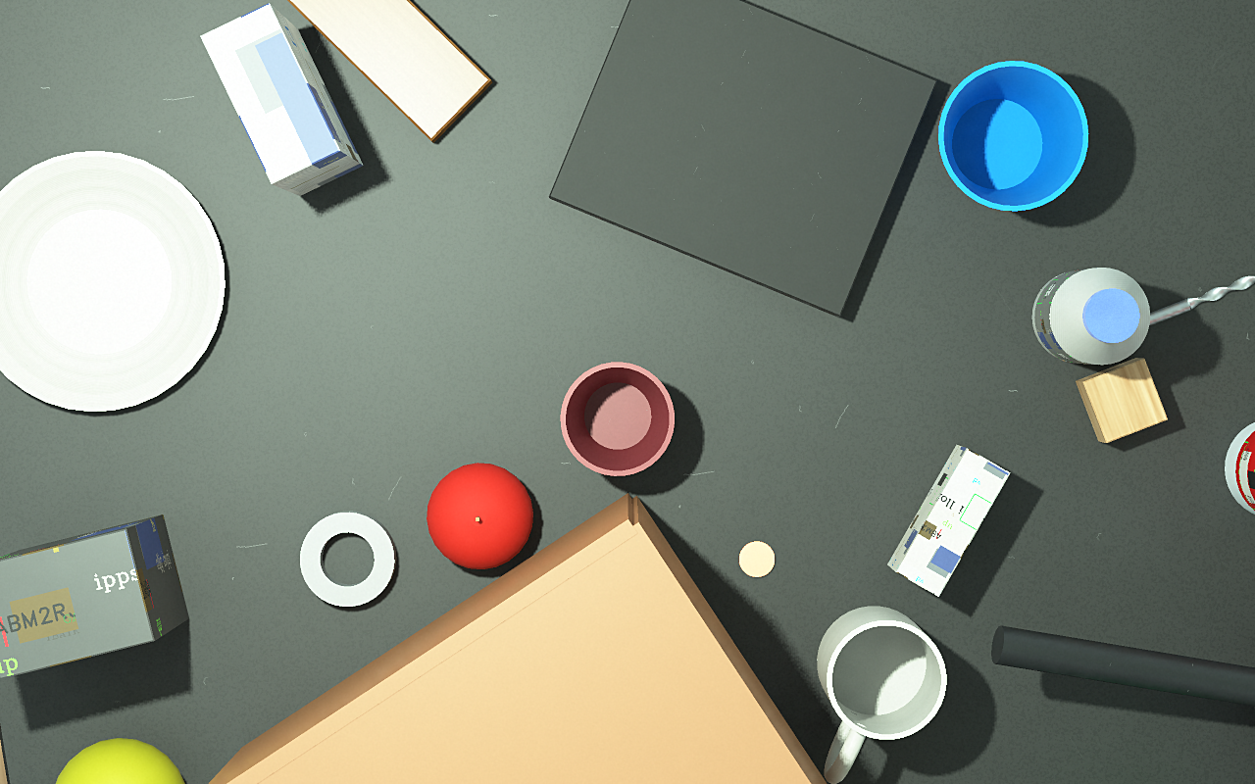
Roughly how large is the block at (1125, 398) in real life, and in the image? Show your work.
Physical size ≈ 4.2 cm
Edge pixels: (1087, 413), (1155, 387)
Size in the image = sqrt((1155 - 1087)^2 + (413 - 387)^2) = 73 px
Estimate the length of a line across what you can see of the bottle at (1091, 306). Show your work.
Physical size ≈ 5.3 cm
Edge pixels: (1091, 269), (1091, 364)
Size in the image = 364 - 269 = 95 px
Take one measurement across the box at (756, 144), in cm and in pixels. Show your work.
Physical size ≈ 18.3 cm
Edge pixels: (597, 79), (888, 199)
Size in the image = sqrt((888 - 597)^2 + (199 - 79)^2) = 315 px
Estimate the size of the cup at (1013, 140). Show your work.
Physical size ≈ 8.5 cm
Edge pixels: (1013, 61), (1013, 210)
Size in the image = 210 - 61 = 149 px
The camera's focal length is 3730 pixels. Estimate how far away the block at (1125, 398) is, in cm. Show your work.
Depth = focal length * physical size / size in the image = 3730 * 4.2 / 73 = 214.6 cm
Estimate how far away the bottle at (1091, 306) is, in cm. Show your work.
Depth = focal length * physical size / size in the image = 3730 * 5.3 / 95 = 208.1 cm
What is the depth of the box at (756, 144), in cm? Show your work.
Depth = focal length * physical size / size in the image = 3730 * 18.3 / 315 = 216.7 cm
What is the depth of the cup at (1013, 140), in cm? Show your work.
Depth = focal length * physical size / size in the image = 3730 * 8.5 / 149 = 212.8 cm
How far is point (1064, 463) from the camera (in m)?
2.214
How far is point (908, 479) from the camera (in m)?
2.214
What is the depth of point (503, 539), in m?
2.162
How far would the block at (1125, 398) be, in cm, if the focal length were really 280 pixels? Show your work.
Depth = focal length * physical size / size in the image = 280 * 4.2 / 73 = 16.1 cm
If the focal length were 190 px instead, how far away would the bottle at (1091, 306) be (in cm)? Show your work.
Depth = focal length * physical size / size in the image = 190 * 5.3 / 95 = 10.6 cm
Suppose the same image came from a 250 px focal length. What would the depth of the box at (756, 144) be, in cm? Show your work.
Depth = focal length * physical size / size in the image = 250 * 18.3 / 315 = 14.5 cm
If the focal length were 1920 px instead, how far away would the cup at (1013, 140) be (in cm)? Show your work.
Depth = focal length * physical size / size in the image = 1920 * 8.5 / 149 = 109.5 cm
